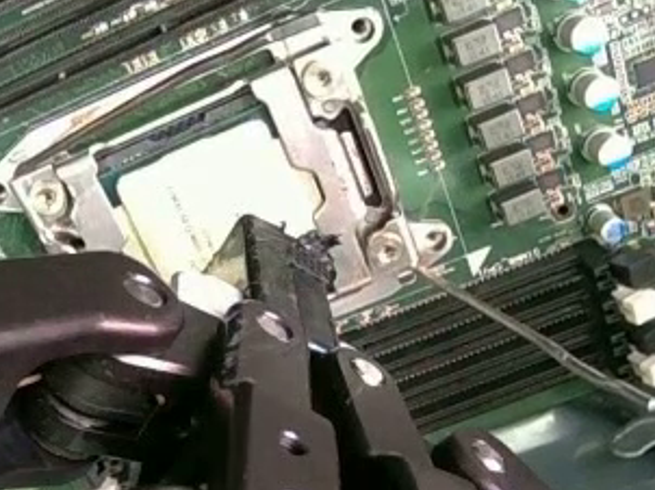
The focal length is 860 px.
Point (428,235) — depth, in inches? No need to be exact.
The depth is 9 in.
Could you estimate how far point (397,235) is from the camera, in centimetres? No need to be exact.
I'd estimate 22 cm.
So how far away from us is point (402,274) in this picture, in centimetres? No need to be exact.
The depth is 22 cm.
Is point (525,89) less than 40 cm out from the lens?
yes
